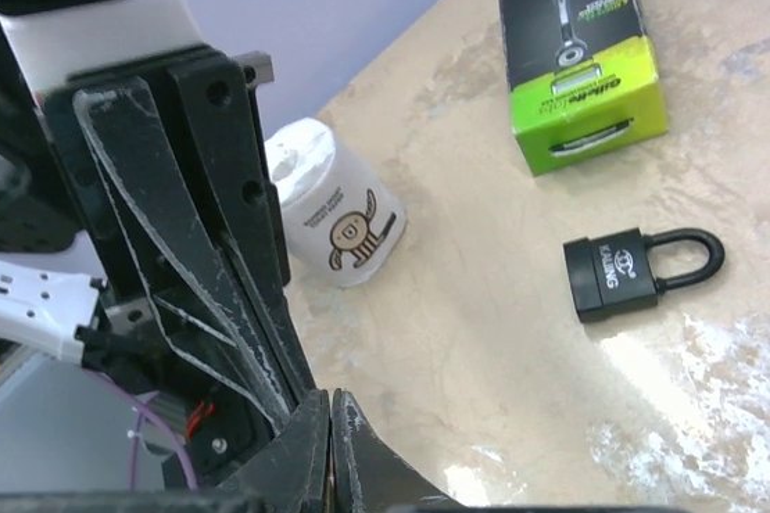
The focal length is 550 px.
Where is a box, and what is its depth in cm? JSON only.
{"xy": [583, 76], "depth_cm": 39.1}
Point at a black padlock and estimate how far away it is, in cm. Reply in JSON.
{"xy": [613, 282], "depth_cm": 34.3}
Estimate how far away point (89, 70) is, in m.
0.17
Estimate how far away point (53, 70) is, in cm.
16.2
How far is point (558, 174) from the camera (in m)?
0.43
